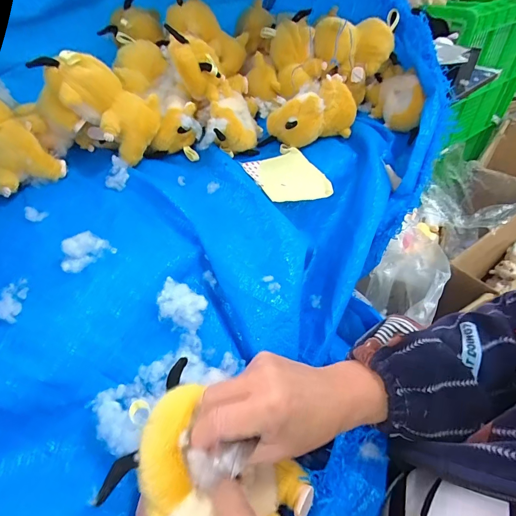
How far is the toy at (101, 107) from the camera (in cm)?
47.0
